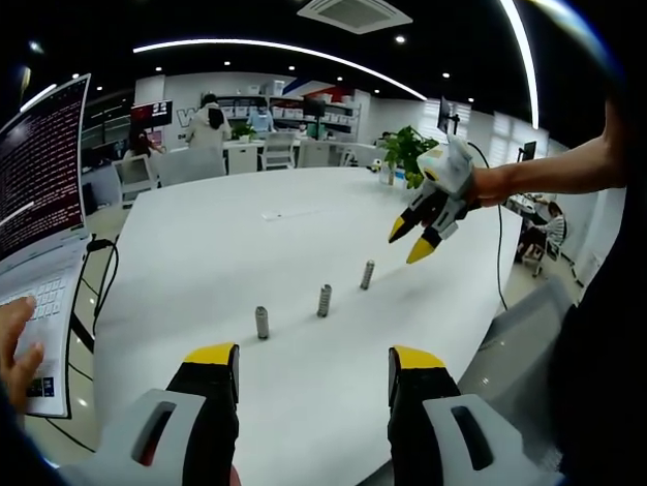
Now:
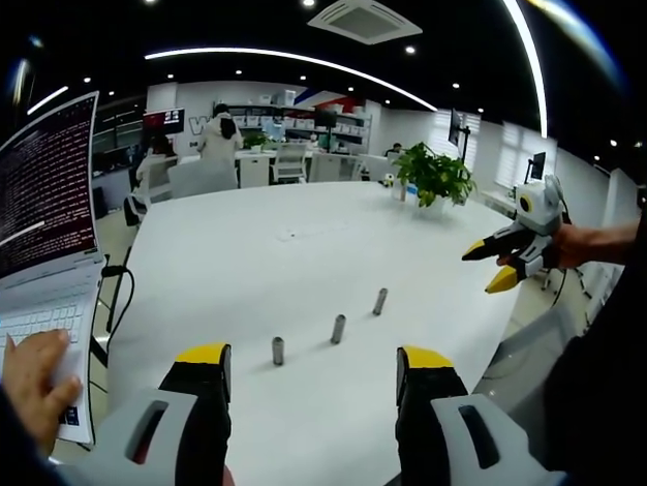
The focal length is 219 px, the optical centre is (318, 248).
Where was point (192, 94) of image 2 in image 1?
[180, 86]
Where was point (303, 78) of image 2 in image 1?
[292, 68]
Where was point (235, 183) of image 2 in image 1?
[223, 172]
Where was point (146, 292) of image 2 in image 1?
[133, 272]
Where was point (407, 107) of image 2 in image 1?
[397, 96]
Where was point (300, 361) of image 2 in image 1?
[286, 335]
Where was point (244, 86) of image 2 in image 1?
[232, 77]
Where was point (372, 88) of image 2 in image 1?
[361, 78]
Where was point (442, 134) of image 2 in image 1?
[431, 123]
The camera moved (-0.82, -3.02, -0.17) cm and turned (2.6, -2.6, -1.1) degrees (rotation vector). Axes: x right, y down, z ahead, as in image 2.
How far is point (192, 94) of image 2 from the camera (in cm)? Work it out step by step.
Match in image 1: (180, 86)
Lens distortion: too large to triangulate
Estimated depth: about 394.5 cm
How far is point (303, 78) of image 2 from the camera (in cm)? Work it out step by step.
Match in image 1: (292, 68)
Lens distortion: too large to triangulate
Estimated depth: about 477.1 cm
